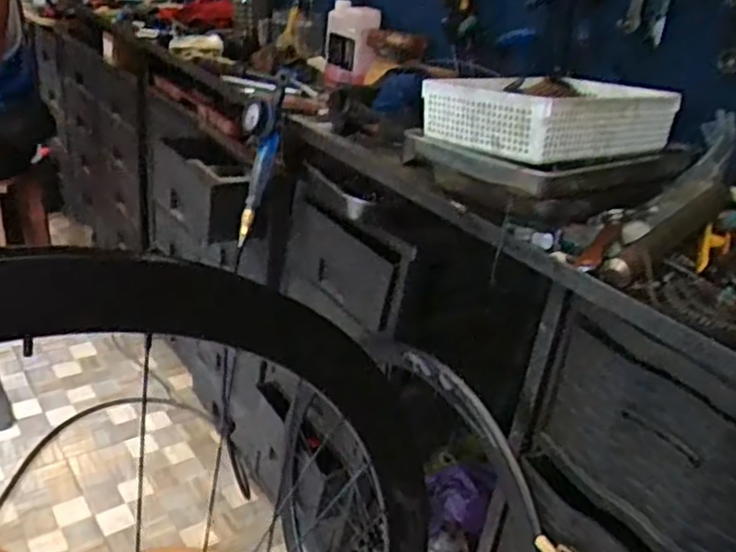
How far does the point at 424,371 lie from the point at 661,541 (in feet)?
1.25

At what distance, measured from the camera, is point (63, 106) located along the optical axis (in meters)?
2.53

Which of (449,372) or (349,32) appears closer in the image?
(449,372)

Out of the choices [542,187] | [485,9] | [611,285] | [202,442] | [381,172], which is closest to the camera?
[611,285]

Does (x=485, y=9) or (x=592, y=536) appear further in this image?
(x=485, y=9)

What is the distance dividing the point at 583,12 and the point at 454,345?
57.8cm

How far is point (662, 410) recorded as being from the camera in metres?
0.76

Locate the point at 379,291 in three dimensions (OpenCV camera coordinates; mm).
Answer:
(19, 27, 1174)

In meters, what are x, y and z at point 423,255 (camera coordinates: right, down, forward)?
(0.086, -0.032, 1.064)

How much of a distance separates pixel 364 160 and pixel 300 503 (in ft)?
2.28

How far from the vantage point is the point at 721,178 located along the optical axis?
103.4 cm

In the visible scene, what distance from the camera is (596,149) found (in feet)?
3.10

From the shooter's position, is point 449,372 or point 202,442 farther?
point 202,442

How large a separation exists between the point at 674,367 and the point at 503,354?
0.27 metres

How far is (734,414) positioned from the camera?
0.69 meters

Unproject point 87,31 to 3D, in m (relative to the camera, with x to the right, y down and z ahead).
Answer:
(-0.875, -0.764, 2.132)

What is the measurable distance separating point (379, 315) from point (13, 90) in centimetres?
141.3

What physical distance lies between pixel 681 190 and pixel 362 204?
487mm

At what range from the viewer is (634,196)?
998 millimetres

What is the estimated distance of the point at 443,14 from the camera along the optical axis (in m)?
1.37

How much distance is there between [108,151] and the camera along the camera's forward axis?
2.13 meters

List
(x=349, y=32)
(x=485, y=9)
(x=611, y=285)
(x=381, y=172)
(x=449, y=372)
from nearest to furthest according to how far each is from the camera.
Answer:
(x=611, y=285), (x=449, y=372), (x=381, y=172), (x=485, y=9), (x=349, y=32)

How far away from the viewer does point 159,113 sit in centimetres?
180.5
